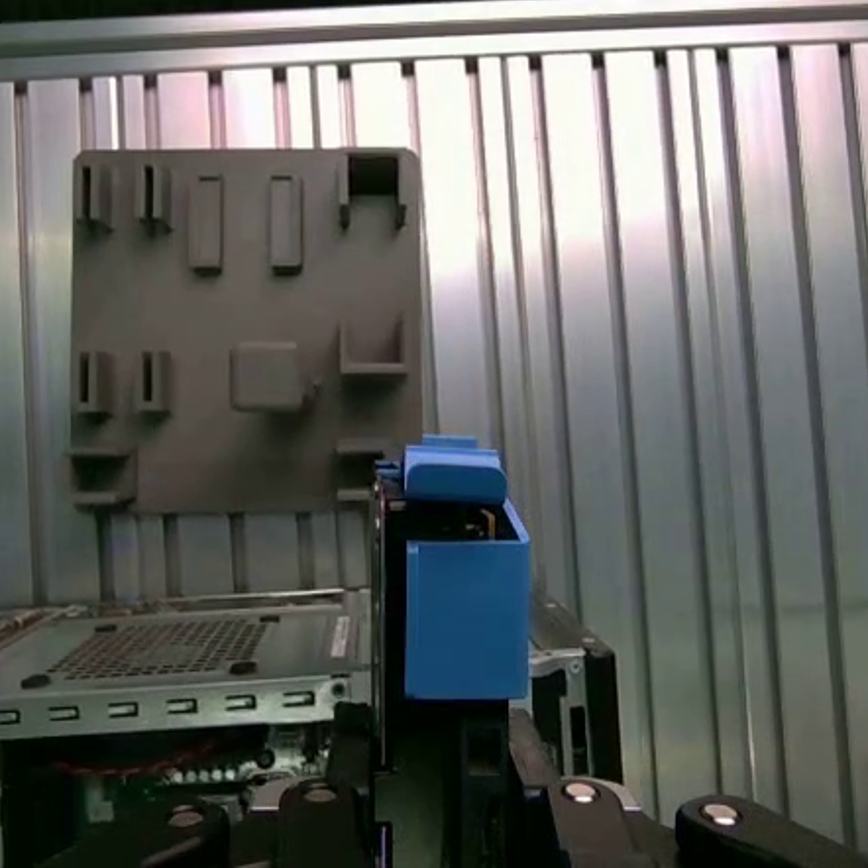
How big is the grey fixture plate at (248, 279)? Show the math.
Actual span ≈ 21.3 cm
Edges: (246, 152), (246, 511)
Span in pixels = 511 − 152 = 359 px
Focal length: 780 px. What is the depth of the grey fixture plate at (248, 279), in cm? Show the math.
Distance = focal length × actual span / span in pixels = 780 × 21.3 / 359 = 46.3 cm
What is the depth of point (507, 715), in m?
0.122
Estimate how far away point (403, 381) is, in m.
0.463
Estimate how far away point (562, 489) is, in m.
0.470
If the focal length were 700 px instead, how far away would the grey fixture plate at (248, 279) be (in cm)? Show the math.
Distance = focal length × actual span / span in pixels = 700 × 21.3 / 359 = 41.5 cm
